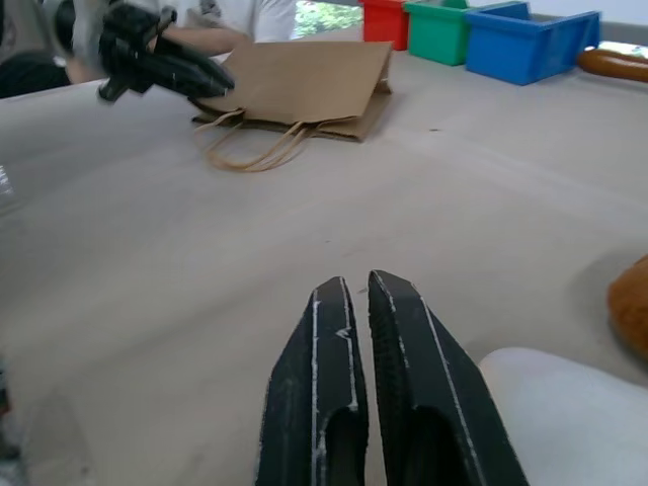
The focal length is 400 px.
**Question:** Tell which is farther away: the surface at (401, 472) or the surface at (368, 127).
**Answer:** surface at (368, 127)

**Question:** Find which of the surface at (397, 18) and the surface at (632, 59) lies farther from the camera.
**Answer:** surface at (397, 18)

**Question:** Between the surface at (401, 472) and the surface at (484, 395), how far is it in inches? Digits only.
**Answer:** 0.7

**Question:** Compute the depth of the surface at (405, 31) in camera coordinates. Give it in inches. Digits only.
**Answer:** 25.0

